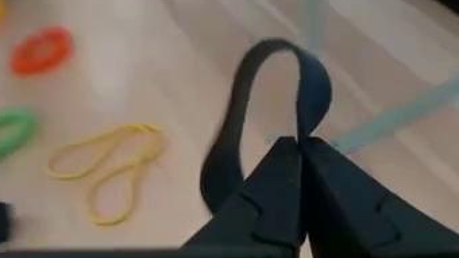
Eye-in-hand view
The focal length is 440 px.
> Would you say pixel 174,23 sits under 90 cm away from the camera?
yes
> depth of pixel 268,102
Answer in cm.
roughly 34.2 cm
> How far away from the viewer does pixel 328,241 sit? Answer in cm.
roughly 8.2 cm
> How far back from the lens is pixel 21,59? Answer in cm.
roughly 38.8 cm
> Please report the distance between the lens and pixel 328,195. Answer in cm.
roughly 7.9 cm
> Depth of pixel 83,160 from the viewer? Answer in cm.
roughly 31.7 cm
